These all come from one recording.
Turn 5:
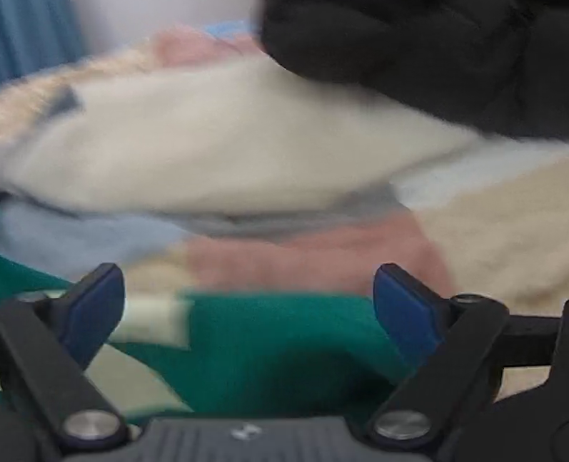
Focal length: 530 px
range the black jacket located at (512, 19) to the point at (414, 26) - 130 mm.
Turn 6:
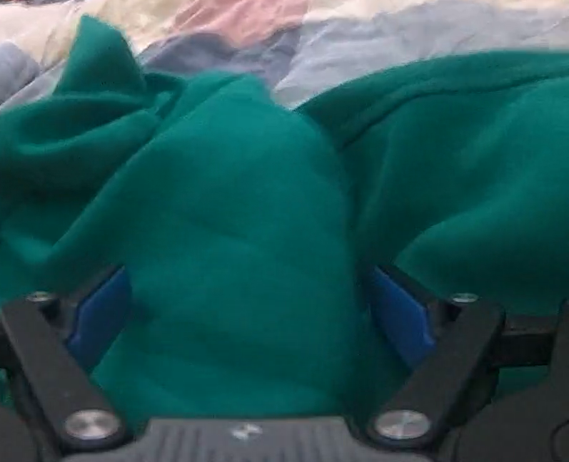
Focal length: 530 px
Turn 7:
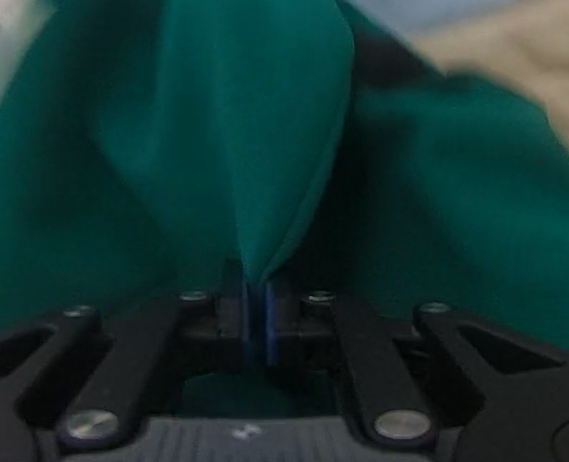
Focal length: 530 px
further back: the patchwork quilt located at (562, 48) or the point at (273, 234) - The patchwork quilt located at (562, 48).
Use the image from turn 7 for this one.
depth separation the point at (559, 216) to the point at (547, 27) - 78 mm.
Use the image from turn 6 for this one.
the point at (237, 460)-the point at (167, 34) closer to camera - The point at (237, 460).
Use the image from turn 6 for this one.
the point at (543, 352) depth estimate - 88 mm.
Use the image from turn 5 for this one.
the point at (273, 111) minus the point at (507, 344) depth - 439 mm.
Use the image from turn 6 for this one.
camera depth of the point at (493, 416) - 63 mm.
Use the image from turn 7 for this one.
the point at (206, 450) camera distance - 58 mm.
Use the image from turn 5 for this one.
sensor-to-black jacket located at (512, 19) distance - 508 mm.
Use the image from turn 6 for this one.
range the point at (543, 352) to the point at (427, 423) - 38 mm.
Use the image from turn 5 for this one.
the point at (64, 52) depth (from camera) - 2217 mm.
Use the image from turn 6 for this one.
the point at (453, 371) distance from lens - 74 mm.
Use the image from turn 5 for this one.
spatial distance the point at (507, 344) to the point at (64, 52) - 2527 mm.
